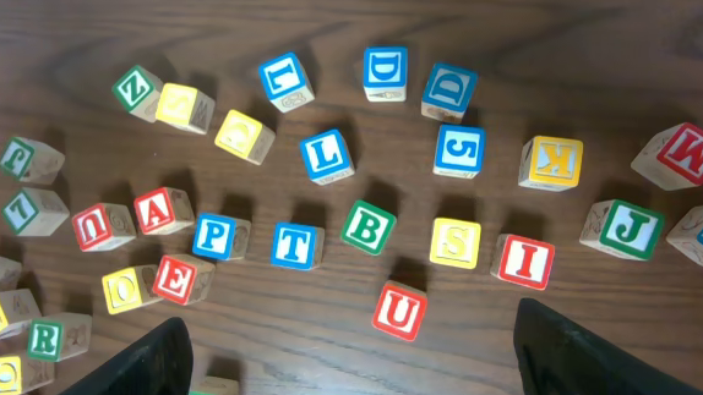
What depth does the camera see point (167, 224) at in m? Estimated at 0.297m.
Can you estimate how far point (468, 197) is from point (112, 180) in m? Roughly 0.301m.
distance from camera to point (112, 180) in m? The camera is 0.343m from point (112, 180).
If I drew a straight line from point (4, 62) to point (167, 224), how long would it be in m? Estimated: 0.262m.
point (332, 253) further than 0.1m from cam Yes.
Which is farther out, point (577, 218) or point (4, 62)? point (4, 62)
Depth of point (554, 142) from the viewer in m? That's 0.260m.
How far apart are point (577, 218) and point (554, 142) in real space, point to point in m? It's about 0.061m.
